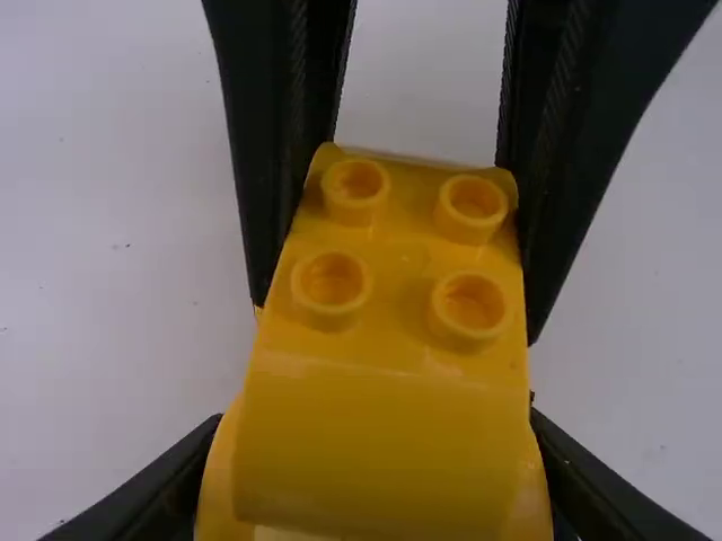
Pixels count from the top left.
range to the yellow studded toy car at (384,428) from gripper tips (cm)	5
